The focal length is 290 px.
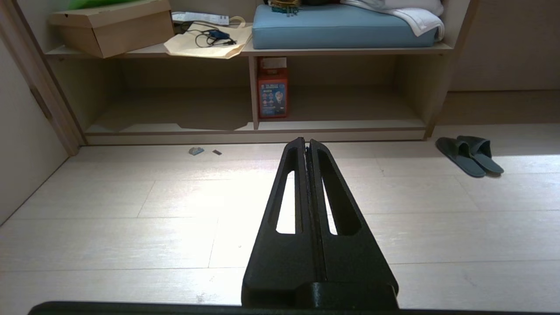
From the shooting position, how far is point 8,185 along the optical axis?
99.4cm

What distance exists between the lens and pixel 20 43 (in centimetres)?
100.8

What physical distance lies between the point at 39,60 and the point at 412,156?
1.552 meters

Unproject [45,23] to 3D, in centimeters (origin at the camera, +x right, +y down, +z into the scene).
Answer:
(-90.6, -51.6, 108.3)

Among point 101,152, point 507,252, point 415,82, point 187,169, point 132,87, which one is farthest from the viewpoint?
point 132,87

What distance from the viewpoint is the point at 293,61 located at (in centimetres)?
158.4

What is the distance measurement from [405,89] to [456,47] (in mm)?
405

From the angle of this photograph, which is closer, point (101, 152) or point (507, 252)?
point (507, 252)

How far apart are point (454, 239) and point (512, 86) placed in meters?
1.406

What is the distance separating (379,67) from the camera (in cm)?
162.6

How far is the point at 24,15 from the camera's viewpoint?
3.295ft

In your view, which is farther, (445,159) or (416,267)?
(445,159)

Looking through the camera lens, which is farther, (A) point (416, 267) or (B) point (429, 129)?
(B) point (429, 129)

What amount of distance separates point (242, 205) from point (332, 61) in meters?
1.016

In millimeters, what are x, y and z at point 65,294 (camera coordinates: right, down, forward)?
(-585, 368, 761)

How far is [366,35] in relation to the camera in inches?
42.90

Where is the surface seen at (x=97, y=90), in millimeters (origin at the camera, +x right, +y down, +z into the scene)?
(-908, -336, 1398)

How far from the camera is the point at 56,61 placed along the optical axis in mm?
1138

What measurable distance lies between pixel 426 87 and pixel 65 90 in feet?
5.167

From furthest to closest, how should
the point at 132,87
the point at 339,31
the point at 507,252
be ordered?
the point at 132,87, the point at 339,31, the point at 507,252

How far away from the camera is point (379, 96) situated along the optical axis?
1545mm

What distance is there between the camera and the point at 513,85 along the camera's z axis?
174.0 cm

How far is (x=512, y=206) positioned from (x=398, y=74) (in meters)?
0.871
